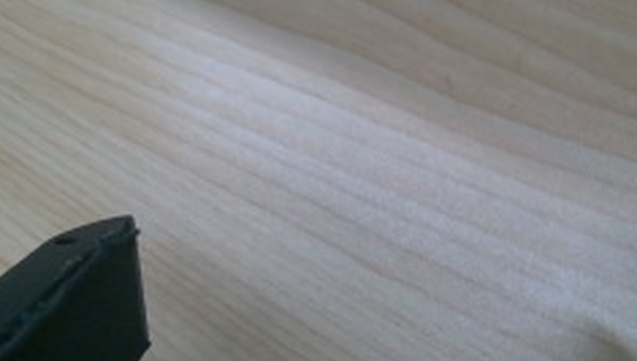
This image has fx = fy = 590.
Relative to the camera, the spot at <218, 229> sits at a depth of 12 centimeters.
The estimated depth of the spot at <613, 33> from the camera is 14 centimeters.
Straight-line distance, the spot at <375, 118> to the spot at <234, 297>: 5 centimeters.
The camera sees the spot at <177, 61> at a depth of 14 centimeters.
